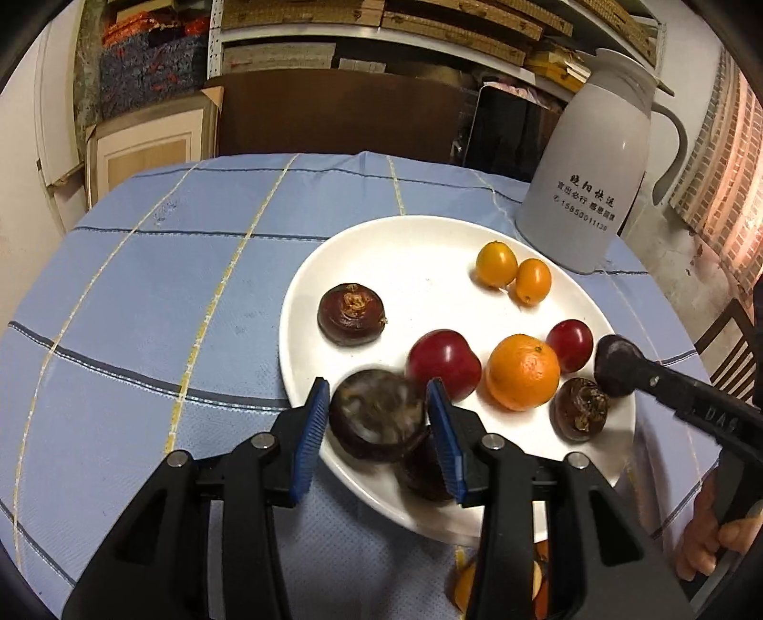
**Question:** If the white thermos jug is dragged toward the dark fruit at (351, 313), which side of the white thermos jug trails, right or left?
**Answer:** right

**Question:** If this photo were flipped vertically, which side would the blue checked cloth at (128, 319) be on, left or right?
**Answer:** left

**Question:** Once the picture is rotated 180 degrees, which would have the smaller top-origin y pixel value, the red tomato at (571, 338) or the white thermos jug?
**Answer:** the red tomato

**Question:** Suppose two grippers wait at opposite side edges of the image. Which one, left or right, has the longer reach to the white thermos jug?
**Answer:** left

